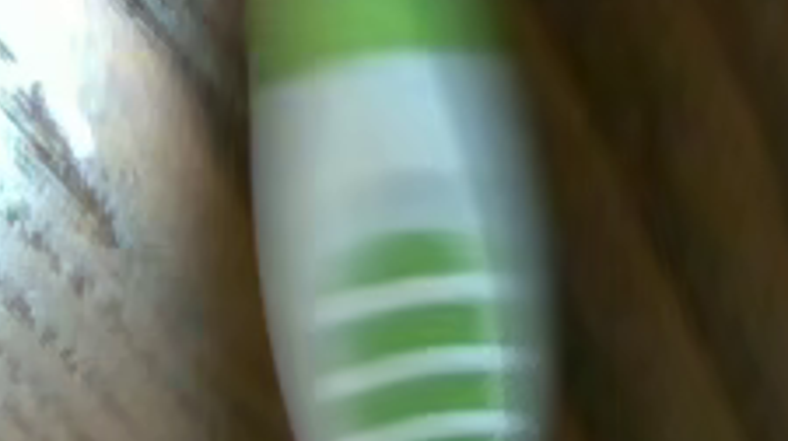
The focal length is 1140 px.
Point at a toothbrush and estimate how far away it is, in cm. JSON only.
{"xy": [401, 253], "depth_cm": 7.0}
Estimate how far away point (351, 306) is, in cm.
7.2
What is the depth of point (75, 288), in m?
0.076
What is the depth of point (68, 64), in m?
0.068
